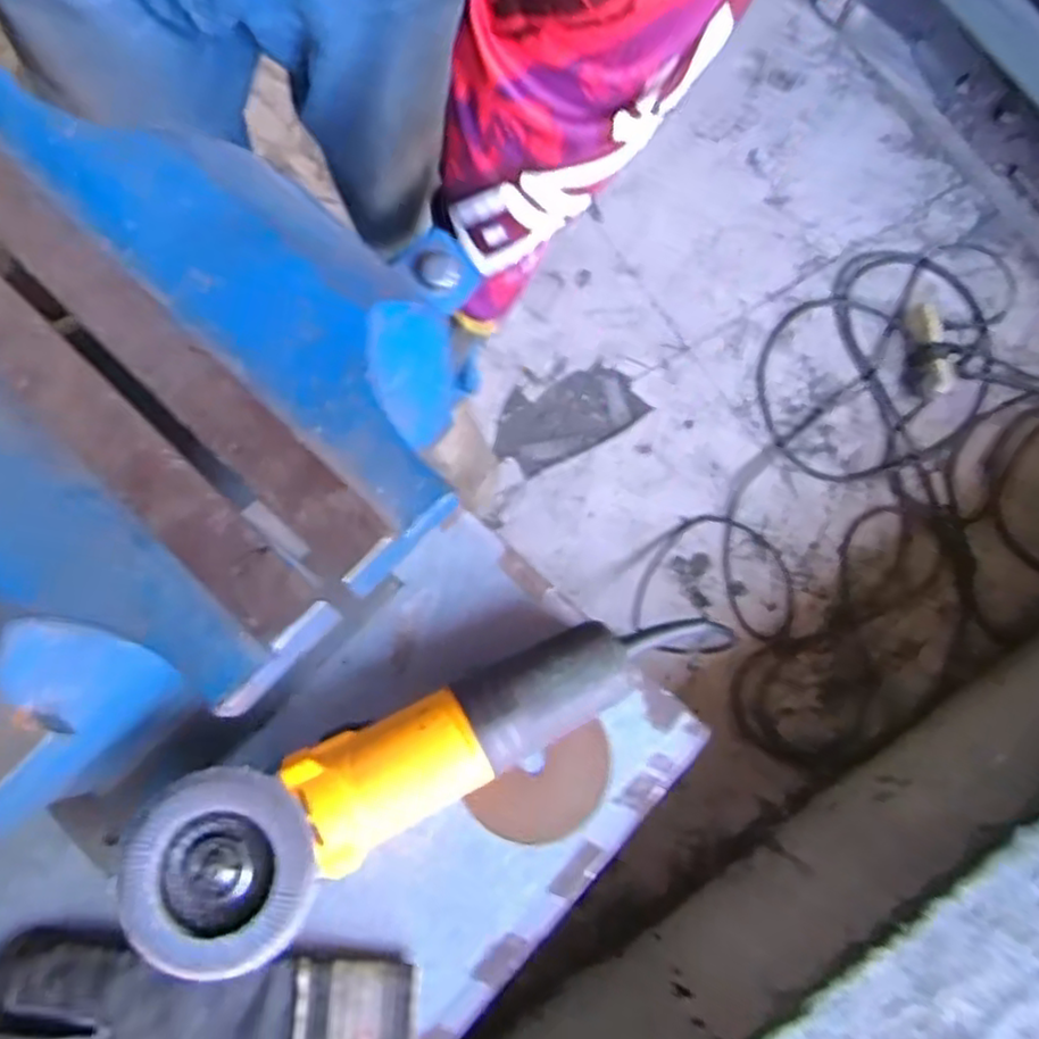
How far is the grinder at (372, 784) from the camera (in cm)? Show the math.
Edge pixels: (171, 977), (695, 619)
True size ≈ 36.1 cm
Size in pixels = √((695 - 171)² + (977 - 619)²) = 635 px
Focal length ≈ 770 px
Distance from the camera = focal length · true size / size in pixels = 770 · 36.1 / 635 = 43.8 cm
